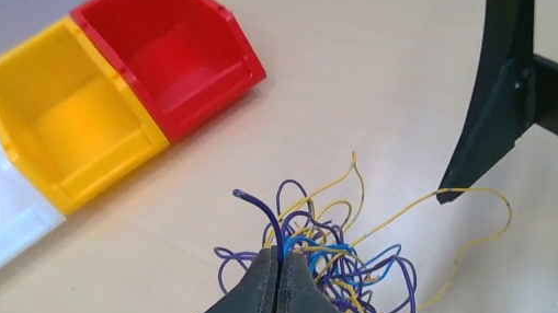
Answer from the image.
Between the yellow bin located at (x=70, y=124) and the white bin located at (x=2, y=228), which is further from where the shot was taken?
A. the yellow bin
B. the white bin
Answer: A
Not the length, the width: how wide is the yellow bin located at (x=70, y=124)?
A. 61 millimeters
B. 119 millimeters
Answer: B
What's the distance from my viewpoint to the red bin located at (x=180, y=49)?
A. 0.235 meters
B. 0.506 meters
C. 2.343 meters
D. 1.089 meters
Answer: B
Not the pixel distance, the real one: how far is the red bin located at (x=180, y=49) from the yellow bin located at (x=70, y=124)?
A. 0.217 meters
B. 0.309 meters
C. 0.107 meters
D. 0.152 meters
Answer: D
